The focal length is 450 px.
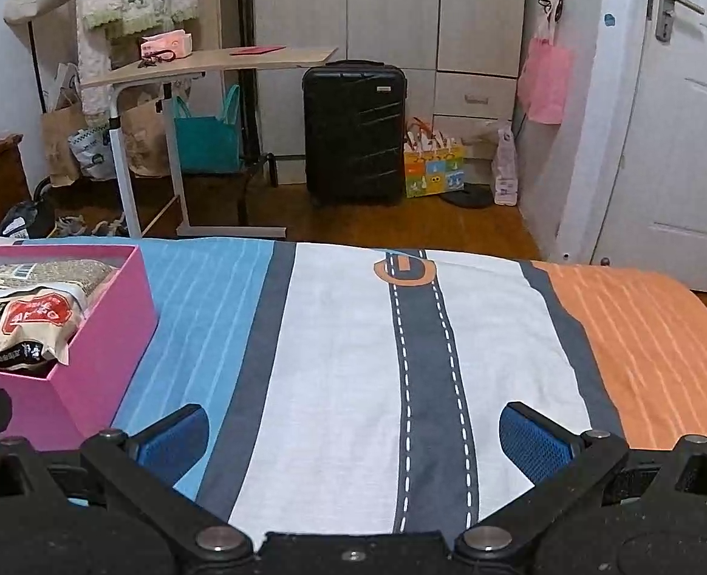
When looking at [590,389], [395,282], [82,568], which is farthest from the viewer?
[395,282]

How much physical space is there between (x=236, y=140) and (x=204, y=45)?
1.548ft

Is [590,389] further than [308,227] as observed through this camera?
No

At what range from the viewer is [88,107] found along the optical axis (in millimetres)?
1239

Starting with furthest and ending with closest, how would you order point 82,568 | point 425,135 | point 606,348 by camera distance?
1. point 425,135
2. point 606,348
3. point 82,568

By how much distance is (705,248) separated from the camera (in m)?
1.22

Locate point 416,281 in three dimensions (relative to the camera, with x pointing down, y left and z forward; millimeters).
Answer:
(-8, -80, 568)

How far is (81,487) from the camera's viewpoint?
0.239 ft

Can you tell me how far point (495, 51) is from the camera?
1.57m

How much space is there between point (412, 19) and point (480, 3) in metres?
0.28

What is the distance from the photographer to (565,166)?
1265 millimetres

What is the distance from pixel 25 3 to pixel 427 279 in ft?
6.11

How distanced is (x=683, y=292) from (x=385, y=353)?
19.08 inches

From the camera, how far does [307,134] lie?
5.163 feet

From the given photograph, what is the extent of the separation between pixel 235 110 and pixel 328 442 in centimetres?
152.7

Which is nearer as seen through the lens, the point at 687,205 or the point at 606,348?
the point at 606,348

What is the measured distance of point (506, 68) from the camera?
161.2cm

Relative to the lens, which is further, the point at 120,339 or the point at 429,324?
the point at 429,324

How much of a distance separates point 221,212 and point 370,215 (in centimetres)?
56.0

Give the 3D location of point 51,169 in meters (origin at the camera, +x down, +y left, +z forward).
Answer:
(-0.518, 1.281, 1.576)

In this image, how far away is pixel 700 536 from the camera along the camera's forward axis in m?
0.04

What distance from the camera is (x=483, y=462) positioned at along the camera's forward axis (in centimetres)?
33.6

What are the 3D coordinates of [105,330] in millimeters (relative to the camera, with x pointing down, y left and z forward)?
(38, 226, 369)
